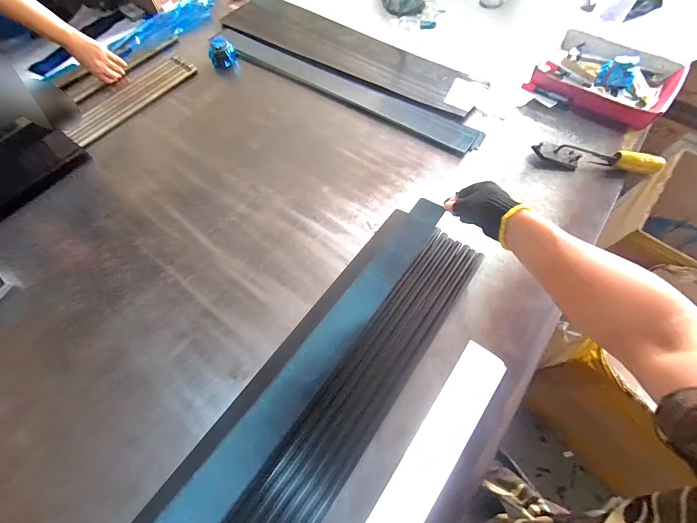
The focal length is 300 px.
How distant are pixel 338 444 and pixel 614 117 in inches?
39.34

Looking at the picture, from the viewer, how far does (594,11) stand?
2.901 ft

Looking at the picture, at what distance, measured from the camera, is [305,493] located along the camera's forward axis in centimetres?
44.8

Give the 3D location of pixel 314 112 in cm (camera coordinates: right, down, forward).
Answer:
(-9.3, -40.9, 81.1)

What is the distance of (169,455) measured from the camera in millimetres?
495

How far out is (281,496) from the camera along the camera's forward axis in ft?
1.45

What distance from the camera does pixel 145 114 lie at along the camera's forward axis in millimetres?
810

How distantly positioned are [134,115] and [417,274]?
86.5 centimetres

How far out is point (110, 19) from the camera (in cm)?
146.4

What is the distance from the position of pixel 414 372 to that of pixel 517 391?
168 millimetres

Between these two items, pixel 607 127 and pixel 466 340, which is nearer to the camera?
pixel 466 340

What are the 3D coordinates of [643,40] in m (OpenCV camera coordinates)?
(0.957, -0.716, 0.961)

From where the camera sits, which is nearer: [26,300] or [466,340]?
[466,340]

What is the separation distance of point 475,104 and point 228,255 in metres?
0.74

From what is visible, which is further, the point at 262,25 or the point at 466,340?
the point at 262,25

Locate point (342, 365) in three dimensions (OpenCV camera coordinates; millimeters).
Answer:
(-9, 175, 499)

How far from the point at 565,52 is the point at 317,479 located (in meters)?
1.23

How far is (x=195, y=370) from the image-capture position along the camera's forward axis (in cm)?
53.1

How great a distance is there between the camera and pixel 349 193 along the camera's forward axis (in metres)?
0.69

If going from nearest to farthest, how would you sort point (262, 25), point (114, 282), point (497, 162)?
point (114, 282), point (497, 162), point (262, 25)

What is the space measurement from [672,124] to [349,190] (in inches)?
70.41

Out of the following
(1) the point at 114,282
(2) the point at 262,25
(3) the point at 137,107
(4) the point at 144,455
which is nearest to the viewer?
(4) the point at 144,455

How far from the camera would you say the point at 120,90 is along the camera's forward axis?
86.1cm
